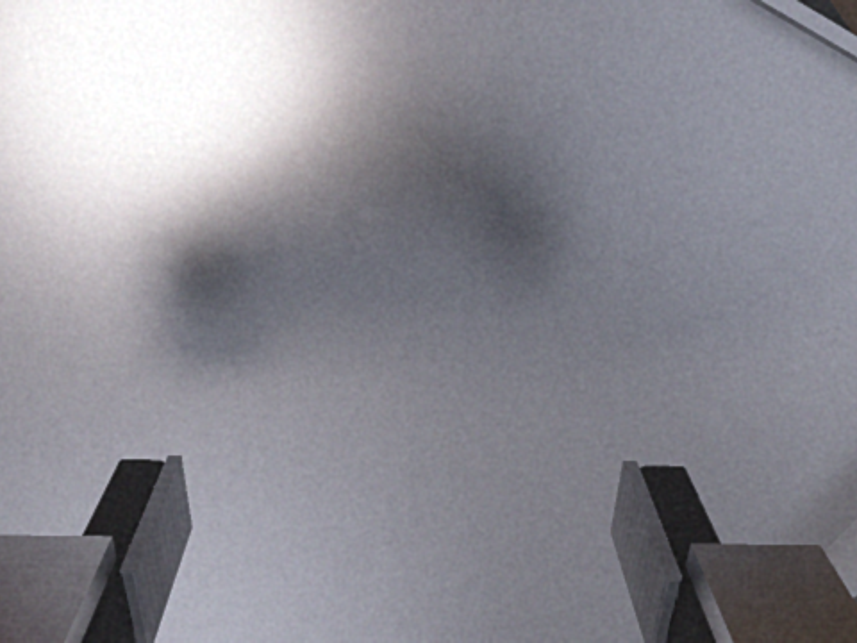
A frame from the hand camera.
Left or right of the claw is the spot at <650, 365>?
Right.
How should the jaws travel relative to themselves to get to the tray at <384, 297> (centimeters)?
Left by 0.4 cm, up by 1.7 cm and forward by 4.2 cm.
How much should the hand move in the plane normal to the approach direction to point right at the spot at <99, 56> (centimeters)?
Left by 5.2 cm and up by 6.7 cm.
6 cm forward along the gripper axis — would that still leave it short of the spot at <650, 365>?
No.
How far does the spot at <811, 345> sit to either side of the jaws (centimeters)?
Right by 9.4 cm.
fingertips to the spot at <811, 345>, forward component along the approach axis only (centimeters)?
Approximately 5.2 cm.
